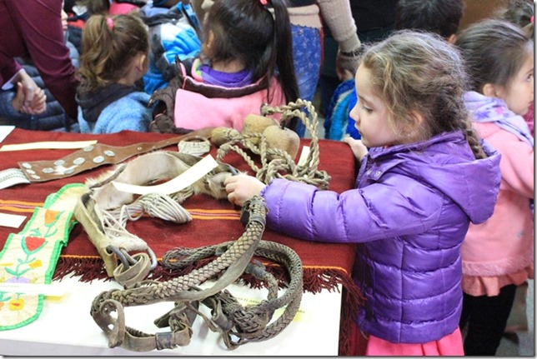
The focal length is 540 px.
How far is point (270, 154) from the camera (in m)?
1.204
